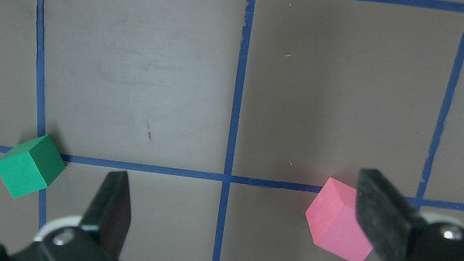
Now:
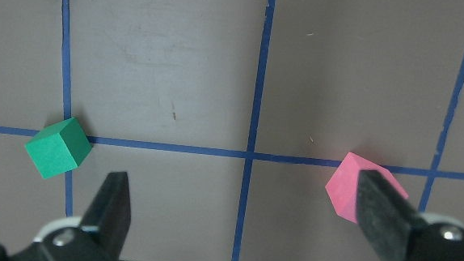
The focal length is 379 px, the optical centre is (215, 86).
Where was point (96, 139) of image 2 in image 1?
[70, 158]
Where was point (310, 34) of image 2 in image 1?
[289, 55]
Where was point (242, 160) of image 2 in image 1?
[220, 182]
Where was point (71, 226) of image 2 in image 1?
on the gripper
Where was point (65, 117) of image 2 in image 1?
[38, 134]
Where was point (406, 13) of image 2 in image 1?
[388, 35]
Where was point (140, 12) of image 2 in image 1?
[115, 29]
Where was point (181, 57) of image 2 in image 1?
[156, 75]
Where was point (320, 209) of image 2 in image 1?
[300, 236]
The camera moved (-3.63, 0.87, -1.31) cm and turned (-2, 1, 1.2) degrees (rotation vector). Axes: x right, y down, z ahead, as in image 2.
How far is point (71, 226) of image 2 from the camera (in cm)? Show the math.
In image 1: it moves with the camera, so can't triangulate
Depth by eye: about 10.6 cm
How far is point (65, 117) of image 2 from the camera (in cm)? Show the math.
In image 1: (38, 134)
Lens distortion: small
With the camera's turn undone = (38, 134) rotated by (2, -1, -1.2) degrees = (32, 125)
Disparity in x = 32 - 65 = -33 px
Pixels from centre = 32 - 215 = -183 px
Depth = (focal length * move right - pixels from centre * move ahead) / disparity = (379 * (-3.63) - (-183) * (-1.31)) / (-33) = (-1375.77 - 239.73) / (-33) = -1615.5 / (-33) = 49.0 cm
